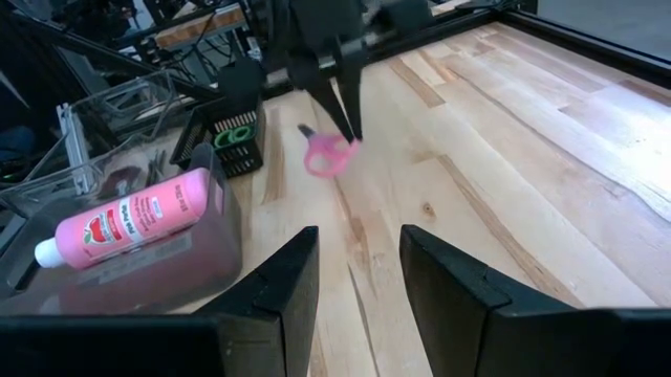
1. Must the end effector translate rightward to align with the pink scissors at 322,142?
no
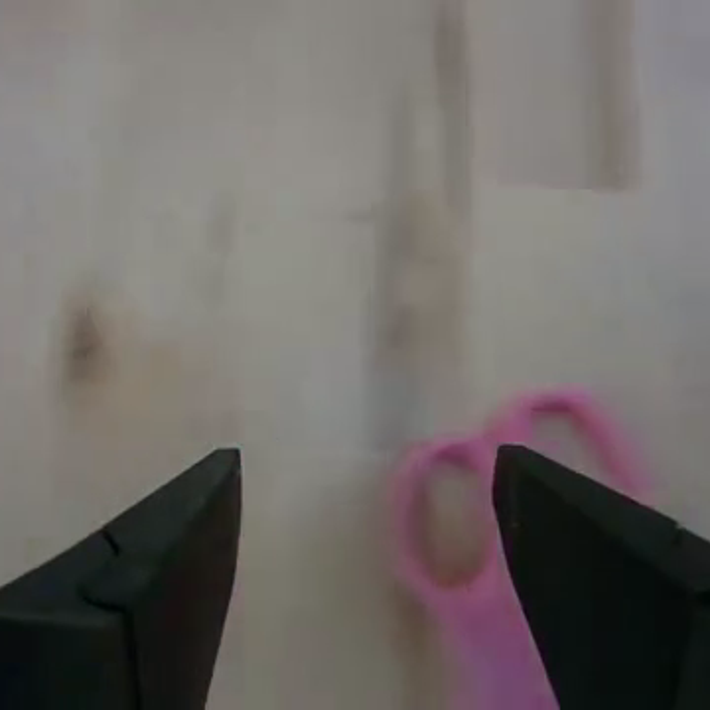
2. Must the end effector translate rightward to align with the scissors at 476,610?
yes
